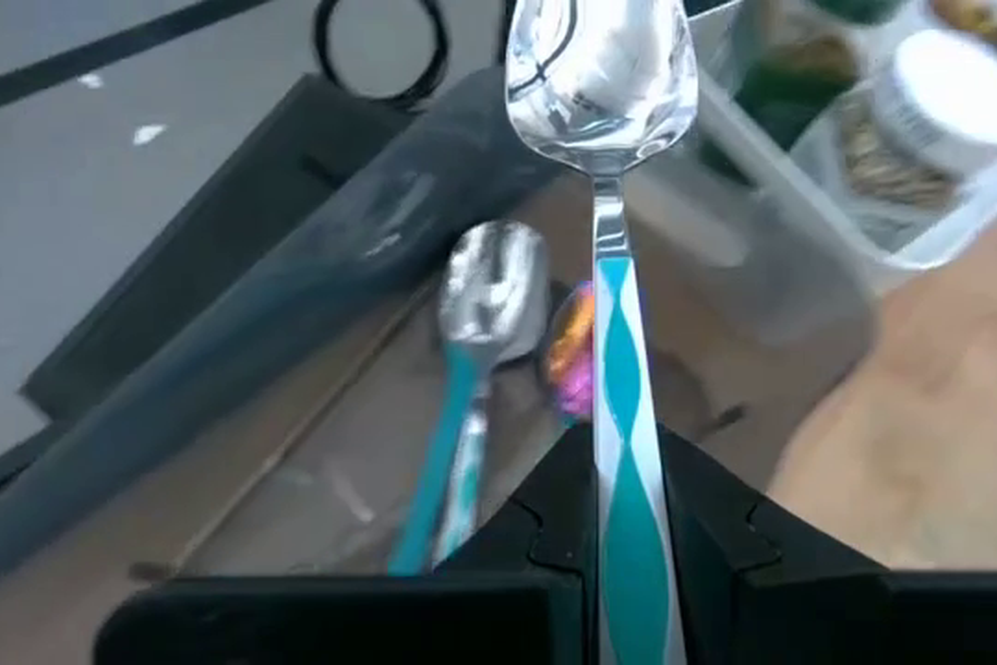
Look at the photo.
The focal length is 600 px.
Input: In the image, to point at the spoon located at column 600, row 72, up or down for the end effector?
A: up B: down
Output: A
Input: By how much should the gripper move forward to bring its tips level with the spoon located at column 600, row 72?
A: 87 mm B: 192 mm C: 40 mm
Output: C
